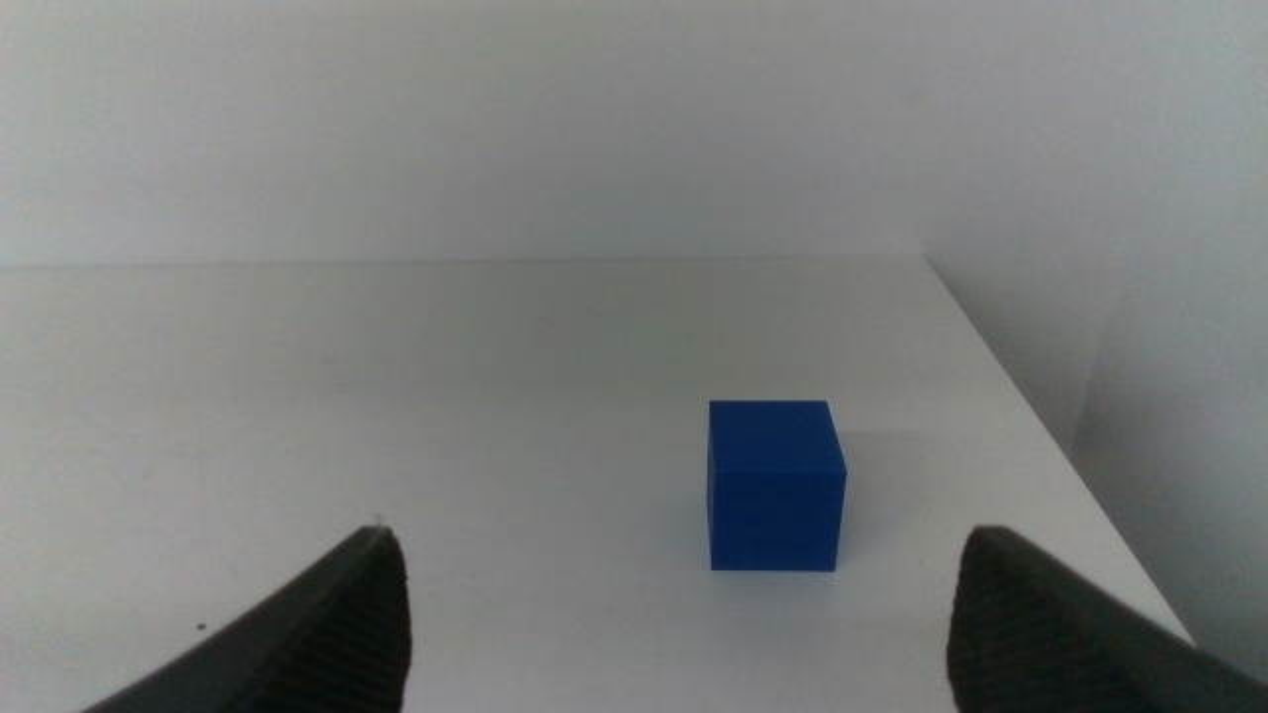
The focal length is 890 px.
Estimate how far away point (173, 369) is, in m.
0.51
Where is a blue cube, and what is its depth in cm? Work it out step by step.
Position in the image: (773, 486)
Edge pixels: (777, 401), (777, 569)
Size in the image = 569 - 401 = 168 px
Actual size ~ 6.7 cm
Depth = focal length * actual size / size in the image = 890 * 6.7 / 168 = 35.5 cm
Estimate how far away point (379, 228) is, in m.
0.64
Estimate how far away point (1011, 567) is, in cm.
10.1
